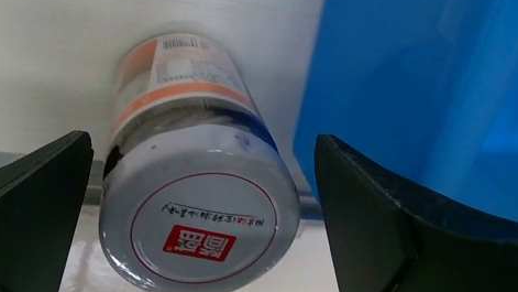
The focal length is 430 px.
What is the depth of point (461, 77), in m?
0.096
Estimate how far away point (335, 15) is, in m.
0.181
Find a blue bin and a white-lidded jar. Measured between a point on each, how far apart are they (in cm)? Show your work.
Blue bin: at (438, 71), depth ≈ 10.4 cm
White-lidded jar: at (200, 211), depth ≈ 11.8 cm
Gap in the image plane ≈ 6.9 cm
Depth gap = 11.8 - 10.4 = 1.4 cm
Straight-line distance = √(gap in the image plane² + depth gap²) = √(6.9² + 1.4²) = 7.0 cm
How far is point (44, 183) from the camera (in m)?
0.112
